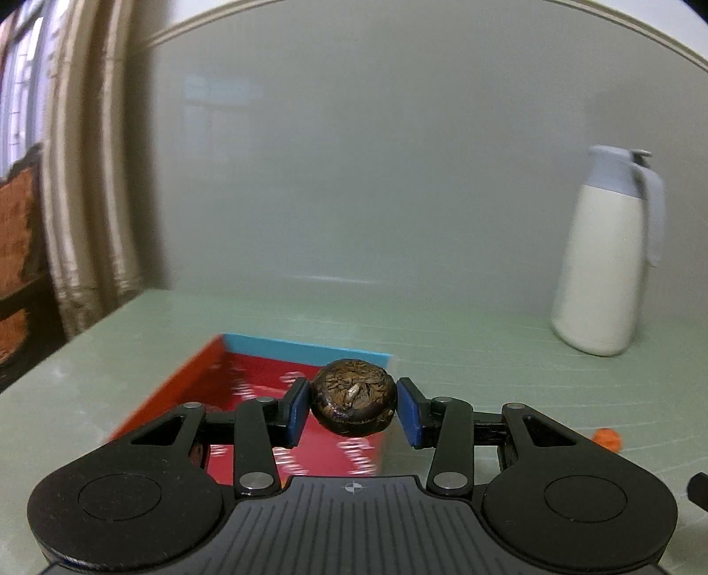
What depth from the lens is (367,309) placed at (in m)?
0.497

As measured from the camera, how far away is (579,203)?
335 mm

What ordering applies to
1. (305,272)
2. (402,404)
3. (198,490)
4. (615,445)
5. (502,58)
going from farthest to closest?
(305,272) → (502,58) → (615,445) → (402,404) → (198,490)

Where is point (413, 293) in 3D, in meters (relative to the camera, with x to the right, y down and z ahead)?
(0.095, -0.020, 0.516)

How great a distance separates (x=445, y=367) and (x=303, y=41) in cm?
52.4

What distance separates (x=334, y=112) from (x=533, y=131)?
0.975 feet

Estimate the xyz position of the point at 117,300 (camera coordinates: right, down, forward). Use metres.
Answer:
(-0.503, -0.013, 0.579)

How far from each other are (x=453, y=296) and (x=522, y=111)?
310 millimetres

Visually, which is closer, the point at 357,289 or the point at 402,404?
the point at 402,404

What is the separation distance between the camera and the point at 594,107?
32.9 cm

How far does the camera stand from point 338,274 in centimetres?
53.5

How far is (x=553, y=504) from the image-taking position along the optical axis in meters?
0.047

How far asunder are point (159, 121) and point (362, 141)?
42.1 cm

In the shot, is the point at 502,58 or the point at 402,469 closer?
the point at 402,469

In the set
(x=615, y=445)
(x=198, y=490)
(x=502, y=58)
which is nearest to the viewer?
(x=198, y=490)

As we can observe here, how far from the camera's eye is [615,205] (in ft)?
0.923

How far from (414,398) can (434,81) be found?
1.500 feet

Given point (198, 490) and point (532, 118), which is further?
point (532, 118)

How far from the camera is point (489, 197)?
432 mm

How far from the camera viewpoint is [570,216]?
0.407m

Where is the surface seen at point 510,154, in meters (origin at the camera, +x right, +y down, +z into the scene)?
(0.226, -0.217, 0.400)

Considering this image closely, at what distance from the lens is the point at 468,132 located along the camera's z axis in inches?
15.91

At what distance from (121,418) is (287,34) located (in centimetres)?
58.5
